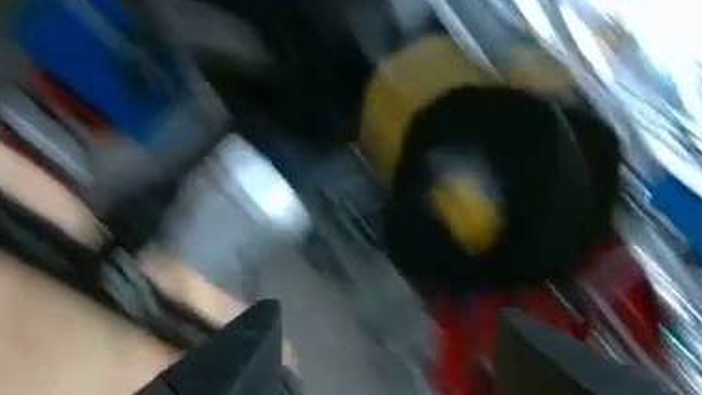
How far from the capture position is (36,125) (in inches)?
80.27

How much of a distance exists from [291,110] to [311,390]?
2.586 metres

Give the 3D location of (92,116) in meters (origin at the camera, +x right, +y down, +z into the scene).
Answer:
(-0.876, -0.273, 2.023)

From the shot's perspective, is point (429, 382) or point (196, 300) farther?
point (429, 382)

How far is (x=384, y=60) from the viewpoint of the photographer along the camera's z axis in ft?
0.750

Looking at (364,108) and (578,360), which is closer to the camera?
(578,360)

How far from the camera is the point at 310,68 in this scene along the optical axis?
23.6cm

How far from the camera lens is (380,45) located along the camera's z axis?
9.15 inches

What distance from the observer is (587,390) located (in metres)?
0.074

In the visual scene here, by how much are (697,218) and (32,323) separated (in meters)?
3.103

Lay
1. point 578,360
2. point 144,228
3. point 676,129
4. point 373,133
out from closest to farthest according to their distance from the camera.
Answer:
point 578,360 → point 373,133 → point 144,228 → point 676,129

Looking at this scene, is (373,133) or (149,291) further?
(149,291)

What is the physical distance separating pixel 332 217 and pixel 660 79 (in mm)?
2080

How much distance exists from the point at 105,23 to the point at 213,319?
1.503 meters

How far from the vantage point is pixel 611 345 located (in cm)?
336.0

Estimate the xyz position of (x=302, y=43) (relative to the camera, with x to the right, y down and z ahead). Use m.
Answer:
(-0.019, -0.059, 0.234)

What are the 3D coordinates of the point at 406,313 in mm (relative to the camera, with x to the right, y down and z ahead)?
(348, 731, 3764)

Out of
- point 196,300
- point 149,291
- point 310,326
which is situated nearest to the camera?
point 149,291

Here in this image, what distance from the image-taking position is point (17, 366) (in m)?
0.549

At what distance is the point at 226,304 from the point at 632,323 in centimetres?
290.9

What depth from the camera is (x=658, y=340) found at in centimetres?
332.0

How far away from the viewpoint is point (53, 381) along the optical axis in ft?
1.875

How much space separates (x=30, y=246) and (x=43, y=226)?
4.4 cm
